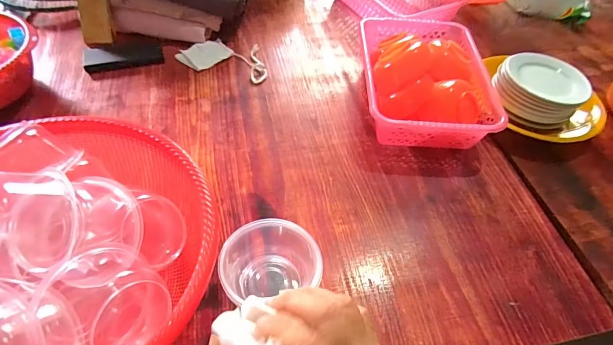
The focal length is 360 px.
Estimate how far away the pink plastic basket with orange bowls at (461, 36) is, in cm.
65.0
